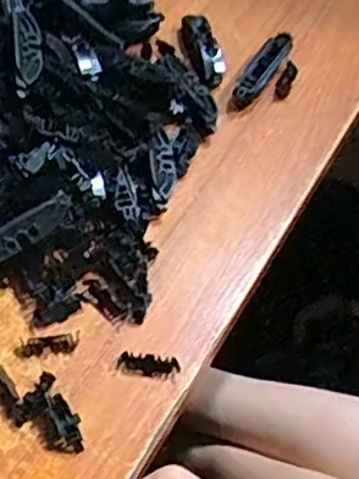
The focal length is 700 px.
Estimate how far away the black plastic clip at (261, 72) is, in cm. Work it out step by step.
Edge pixels: (291, 36), (230, 106)
True size ≈ 7.0 cm
Apparent size = √((291 − 230)² + (106 − 36)²) = 93 px
Distance = focal length × true size / apparent size = 700 × 7.0 / 93 = 52.7 cm
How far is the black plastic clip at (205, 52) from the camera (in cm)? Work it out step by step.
Edge pixels: (184, 16), (218, 86)
True size ≈ 6.0 cm
Apparent size = √((218 − 184)² + (86 − 16)²) = 78 px
Distance = focal length × true size / apparent size = 700 × 6.0 / 78 = 53.8 cm
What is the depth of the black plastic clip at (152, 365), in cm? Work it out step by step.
Edge pixels: (116, 362), (180, 370)
True size ≈ 3.8 cm
Apparent size = √((180 − 116)² + (370 − 362)²) = 64 px
Distance = focal length × true size / apparent size = 700 × 3.8 / 64 = 41.6 cm
